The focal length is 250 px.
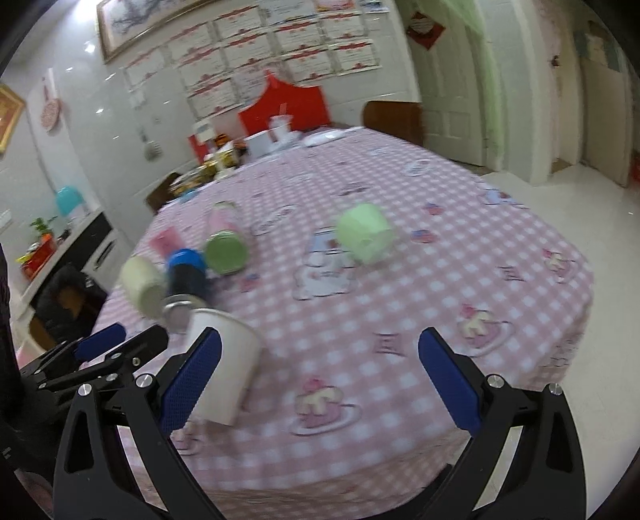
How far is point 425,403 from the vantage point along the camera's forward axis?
0.15 metres

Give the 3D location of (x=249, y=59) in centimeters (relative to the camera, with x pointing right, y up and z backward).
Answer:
(-36.9, 105.9, -94.1)

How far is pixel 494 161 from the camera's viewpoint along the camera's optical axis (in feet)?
5.55

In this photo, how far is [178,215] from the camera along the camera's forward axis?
0.66 meters

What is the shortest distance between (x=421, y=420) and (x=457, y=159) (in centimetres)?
254.2

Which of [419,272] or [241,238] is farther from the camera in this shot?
[241,238]

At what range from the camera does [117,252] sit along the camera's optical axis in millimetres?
1189

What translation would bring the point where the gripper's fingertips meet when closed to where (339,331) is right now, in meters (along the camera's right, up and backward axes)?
(0.018, -0.030, -0.096)

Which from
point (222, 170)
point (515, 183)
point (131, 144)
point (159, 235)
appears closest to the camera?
point (159, 235)

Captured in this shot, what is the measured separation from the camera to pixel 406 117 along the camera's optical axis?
71.7 centimetres

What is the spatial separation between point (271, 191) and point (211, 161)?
55.1 centimetres

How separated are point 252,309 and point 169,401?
0.721ft

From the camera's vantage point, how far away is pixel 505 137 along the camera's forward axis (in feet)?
4.88

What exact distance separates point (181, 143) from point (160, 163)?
7.02 inches

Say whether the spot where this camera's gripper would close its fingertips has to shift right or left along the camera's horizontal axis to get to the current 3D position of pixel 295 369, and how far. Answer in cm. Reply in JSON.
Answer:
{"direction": "left", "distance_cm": 2.3}

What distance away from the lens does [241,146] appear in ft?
3.55

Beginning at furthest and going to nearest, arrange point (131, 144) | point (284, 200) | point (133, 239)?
point (133, 239), point (131, 144), point (284, 200)

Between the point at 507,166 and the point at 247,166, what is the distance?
2204mm

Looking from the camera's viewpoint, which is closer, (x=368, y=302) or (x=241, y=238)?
(x=368, y=302)

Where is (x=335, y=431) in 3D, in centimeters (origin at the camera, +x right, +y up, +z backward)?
(1.2, -13.0, -15.4)

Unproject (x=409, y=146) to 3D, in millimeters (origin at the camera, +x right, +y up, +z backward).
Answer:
(228, 287, -547)

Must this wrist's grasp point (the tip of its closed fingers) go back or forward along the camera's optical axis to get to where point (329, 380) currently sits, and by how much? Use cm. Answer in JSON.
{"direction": "forward", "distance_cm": 6.0}

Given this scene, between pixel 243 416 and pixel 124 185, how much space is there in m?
1.59

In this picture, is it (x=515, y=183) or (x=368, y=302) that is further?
(x=515, y=183)

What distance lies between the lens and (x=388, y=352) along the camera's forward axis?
0.19 m

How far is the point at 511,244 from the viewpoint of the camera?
0.23 m

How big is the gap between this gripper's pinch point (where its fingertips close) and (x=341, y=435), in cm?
9.8
